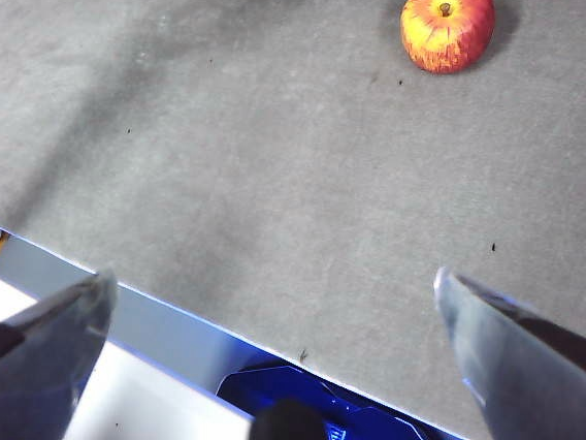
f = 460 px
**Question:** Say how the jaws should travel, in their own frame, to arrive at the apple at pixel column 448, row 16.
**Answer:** Right 0.127 m; up 0.068 m; forward 0.262 m.

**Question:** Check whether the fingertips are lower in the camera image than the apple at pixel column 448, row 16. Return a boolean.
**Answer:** True.

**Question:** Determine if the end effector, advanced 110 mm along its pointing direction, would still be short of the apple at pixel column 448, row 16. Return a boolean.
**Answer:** True

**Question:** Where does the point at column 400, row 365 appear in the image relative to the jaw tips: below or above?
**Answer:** Below.

